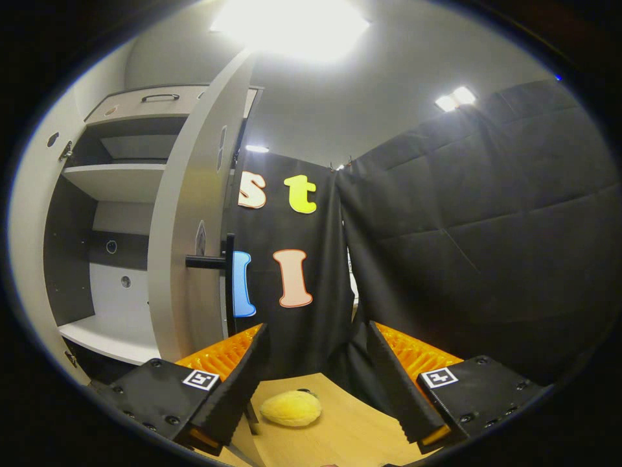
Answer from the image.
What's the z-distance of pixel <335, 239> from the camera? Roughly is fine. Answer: about 42 inches
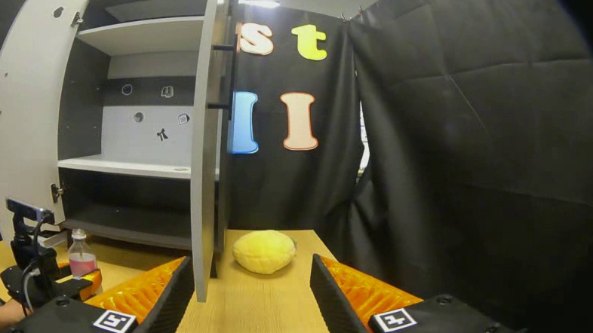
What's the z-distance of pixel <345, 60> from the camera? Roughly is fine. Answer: about 44 inches
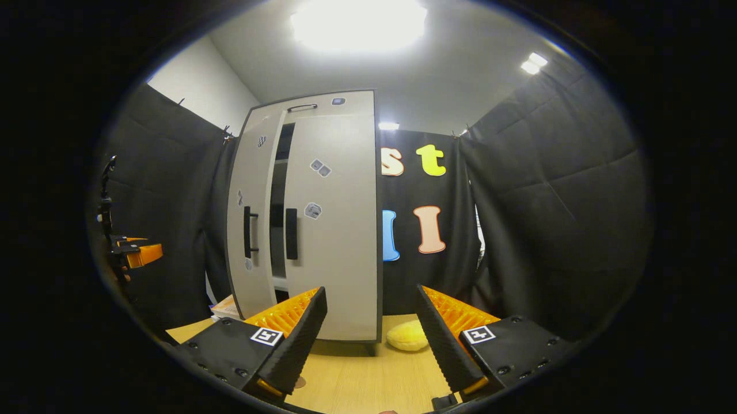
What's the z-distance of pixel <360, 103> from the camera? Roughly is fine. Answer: about 20 inches
